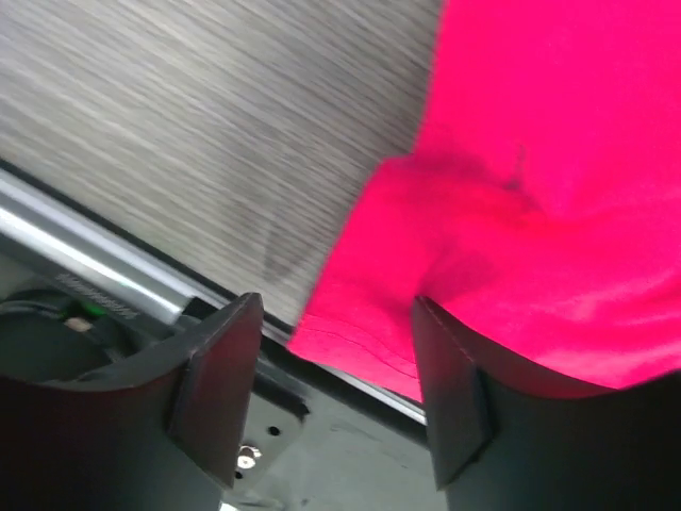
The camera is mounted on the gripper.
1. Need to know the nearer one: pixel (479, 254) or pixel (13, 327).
Pixel (479, 254)
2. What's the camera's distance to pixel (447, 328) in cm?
10.8 centimeters
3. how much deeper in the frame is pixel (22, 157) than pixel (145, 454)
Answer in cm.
7.9 centimeters
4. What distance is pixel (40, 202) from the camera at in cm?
15.1 centimeters
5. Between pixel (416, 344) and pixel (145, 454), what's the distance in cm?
9.3 centimeters
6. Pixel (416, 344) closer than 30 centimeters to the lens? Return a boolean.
True
